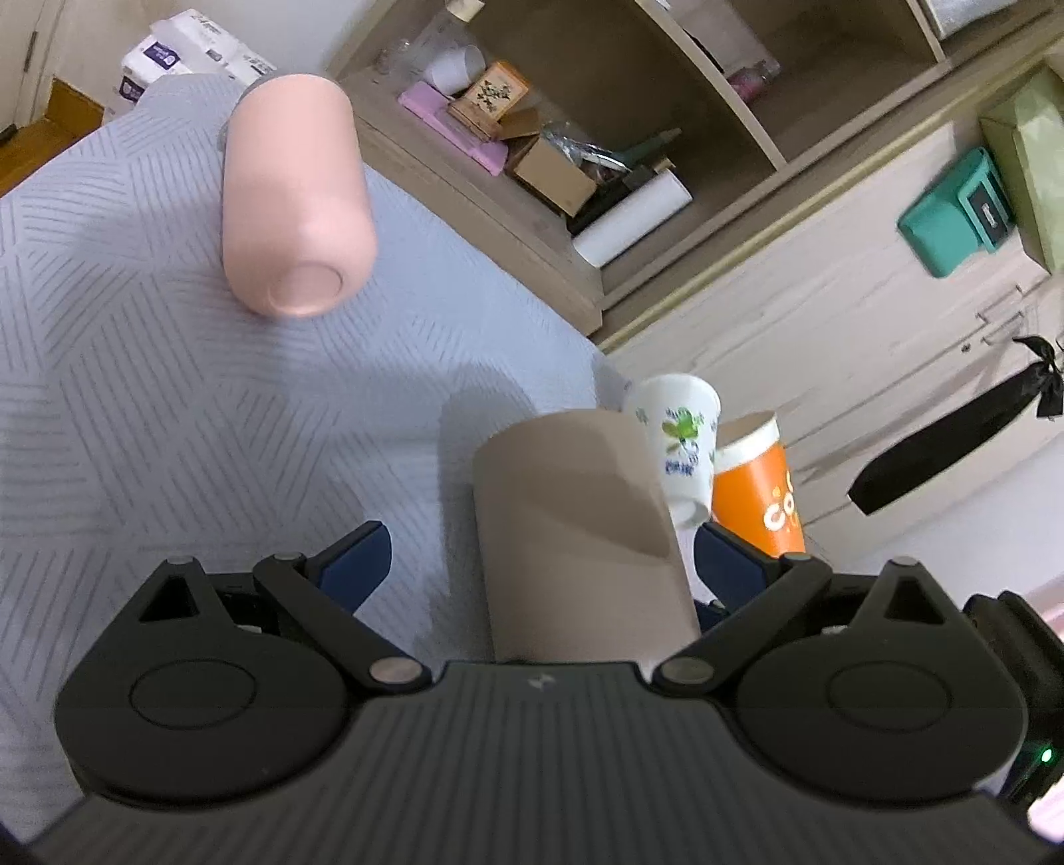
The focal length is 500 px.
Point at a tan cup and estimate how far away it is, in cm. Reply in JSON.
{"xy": [570, 525], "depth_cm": 15.4}
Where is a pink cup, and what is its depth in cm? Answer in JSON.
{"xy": [296, 198], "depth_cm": 14.0}
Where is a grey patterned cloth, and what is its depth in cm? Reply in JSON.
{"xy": [134, 374], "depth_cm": 12.1}
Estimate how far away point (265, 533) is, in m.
0.136
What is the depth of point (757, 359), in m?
0.655
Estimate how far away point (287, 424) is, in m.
0.160
